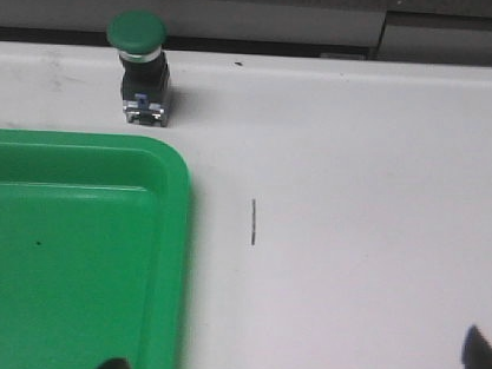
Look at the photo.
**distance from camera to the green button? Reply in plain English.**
The green button sits about 37.9 cm away.

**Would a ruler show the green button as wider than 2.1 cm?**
Yep

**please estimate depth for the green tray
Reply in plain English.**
That's 37.6 cm.

